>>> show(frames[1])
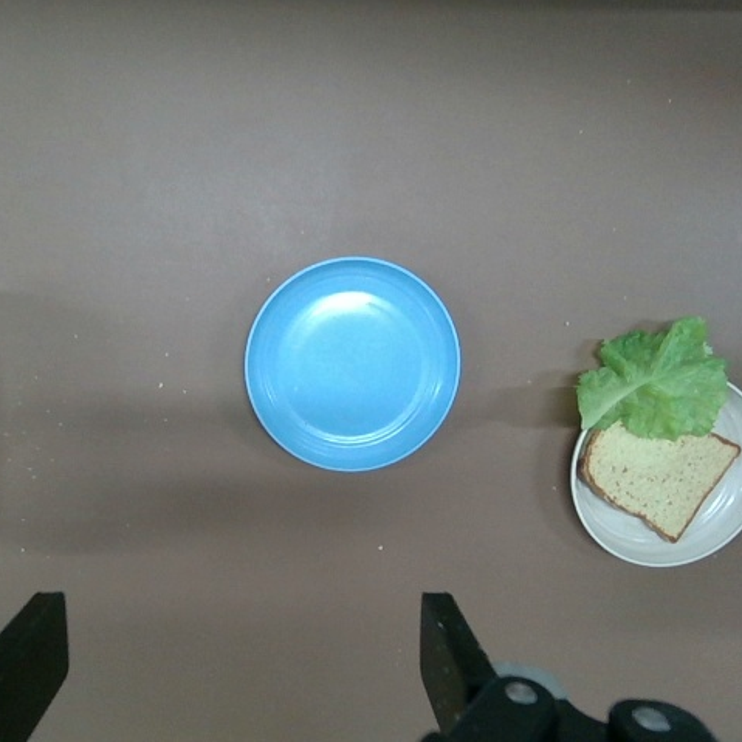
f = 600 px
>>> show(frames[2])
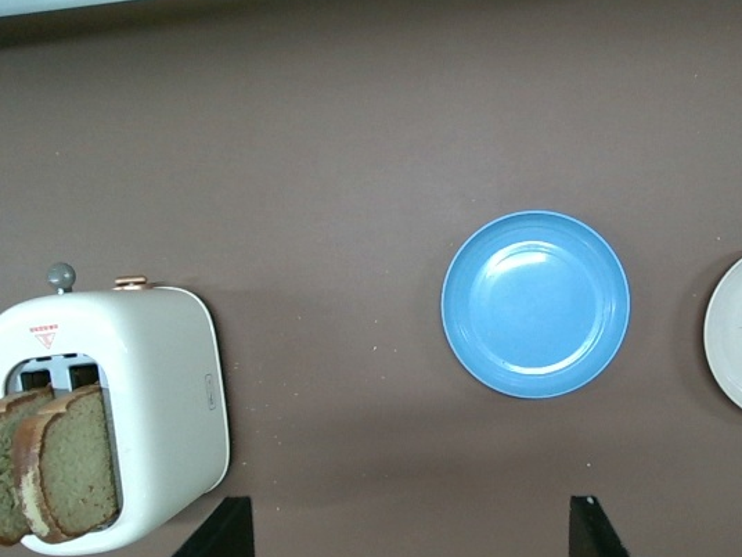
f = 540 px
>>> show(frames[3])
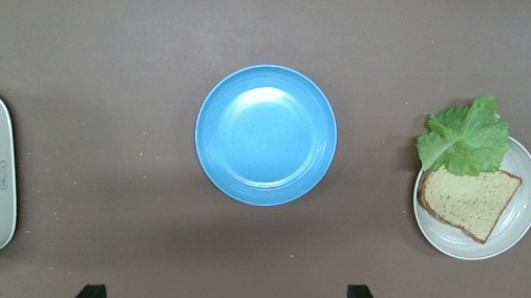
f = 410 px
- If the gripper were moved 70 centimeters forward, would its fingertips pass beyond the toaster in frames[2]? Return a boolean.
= True
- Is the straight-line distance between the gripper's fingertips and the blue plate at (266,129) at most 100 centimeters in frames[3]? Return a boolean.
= True
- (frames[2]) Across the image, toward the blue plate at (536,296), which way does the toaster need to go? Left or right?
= right
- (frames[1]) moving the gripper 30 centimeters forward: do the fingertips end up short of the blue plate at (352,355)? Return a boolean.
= True
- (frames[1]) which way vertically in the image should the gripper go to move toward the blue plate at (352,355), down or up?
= up
